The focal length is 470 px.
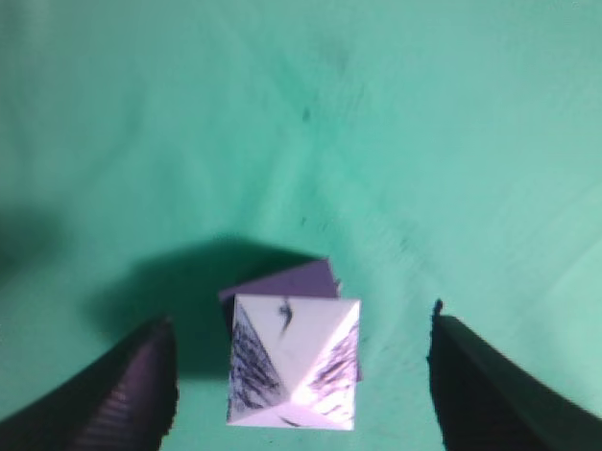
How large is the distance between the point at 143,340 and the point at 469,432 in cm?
6.8

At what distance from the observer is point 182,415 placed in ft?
1.02

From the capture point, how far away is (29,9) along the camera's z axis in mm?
316

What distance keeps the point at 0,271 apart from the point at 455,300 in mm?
306

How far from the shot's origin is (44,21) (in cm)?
31.9

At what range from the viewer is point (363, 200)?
335mm

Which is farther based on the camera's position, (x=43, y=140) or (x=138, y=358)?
(x=43, y=140)

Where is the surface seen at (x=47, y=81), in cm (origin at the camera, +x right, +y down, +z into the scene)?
(-17.1, -9.8, 31.8)

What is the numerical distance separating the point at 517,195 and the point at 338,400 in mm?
205

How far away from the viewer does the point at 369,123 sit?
0.34 metres

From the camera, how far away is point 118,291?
0.32 metres

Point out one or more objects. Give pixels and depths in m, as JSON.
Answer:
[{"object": "square pyramid", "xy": [295, 363], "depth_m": 0.231}]

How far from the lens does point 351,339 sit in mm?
235

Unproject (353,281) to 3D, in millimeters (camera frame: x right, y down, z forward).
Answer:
(37, 39, 330)

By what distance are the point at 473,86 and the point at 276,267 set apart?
19.4cm

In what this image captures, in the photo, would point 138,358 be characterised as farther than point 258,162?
No

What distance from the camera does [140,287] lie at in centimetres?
31.5

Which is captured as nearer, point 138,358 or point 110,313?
point 138,358
